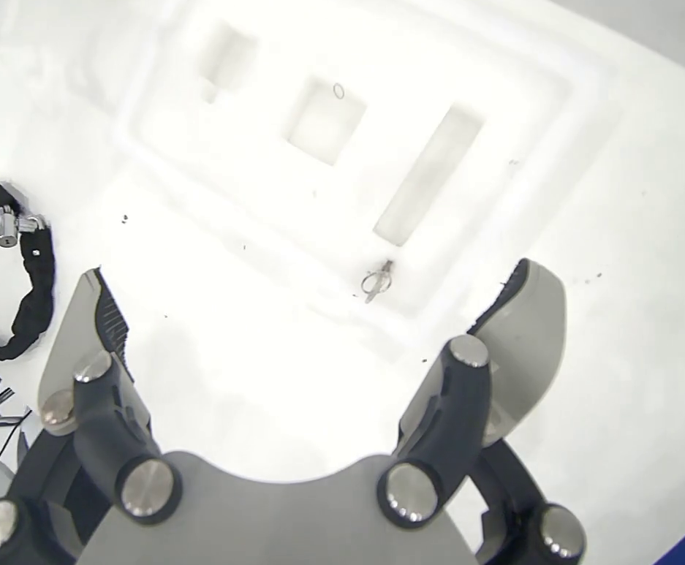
distance camera to the key at (x=377, y=279): 10 inches.
the padlock at (x=5, y=229) depth value: 12 inches.
distance camera to the tray at (x=166, y=118): 10 inches.
